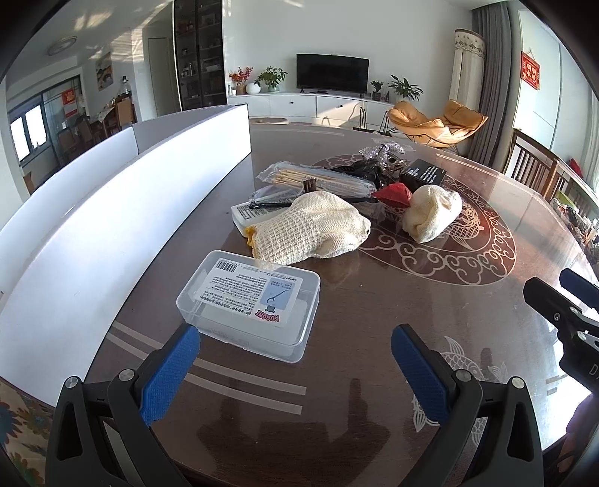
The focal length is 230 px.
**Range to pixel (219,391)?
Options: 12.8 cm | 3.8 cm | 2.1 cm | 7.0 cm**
12.8 cm

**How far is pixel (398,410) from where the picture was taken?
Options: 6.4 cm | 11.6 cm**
11.6 cm

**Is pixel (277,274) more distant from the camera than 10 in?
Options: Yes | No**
No

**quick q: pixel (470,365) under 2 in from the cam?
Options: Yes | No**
No

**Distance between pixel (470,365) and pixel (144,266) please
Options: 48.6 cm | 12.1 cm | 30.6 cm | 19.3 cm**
30.6 cm

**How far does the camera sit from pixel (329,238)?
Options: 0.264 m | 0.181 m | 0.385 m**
0.181 m

